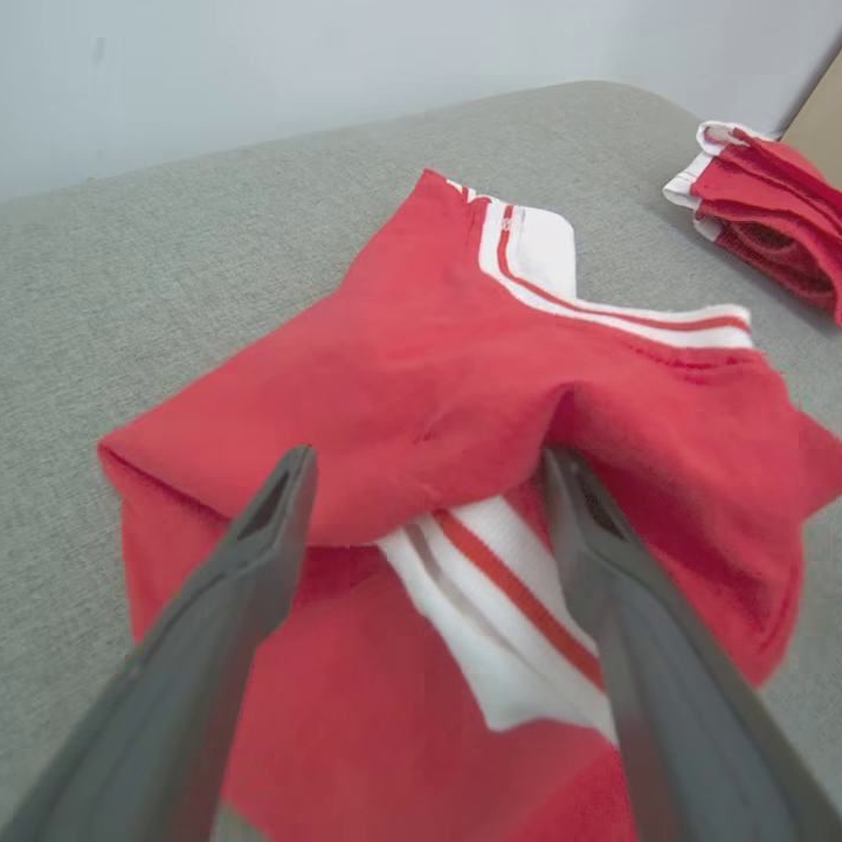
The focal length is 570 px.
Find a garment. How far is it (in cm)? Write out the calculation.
Position in the image: (827, 243)
Edge pixels: (768, 275), (829, 183)
Span in the image = √((829 - 768)² + (275 - 183)²) = 110 px
Actual span ≈ 5.6 cm
Distance from the camera = focal length · actual span / span in the image = 570 · 5.6 / 110 = 29.0 cm
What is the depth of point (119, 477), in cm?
16.9
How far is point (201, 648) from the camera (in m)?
0.065
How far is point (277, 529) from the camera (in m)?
0.084
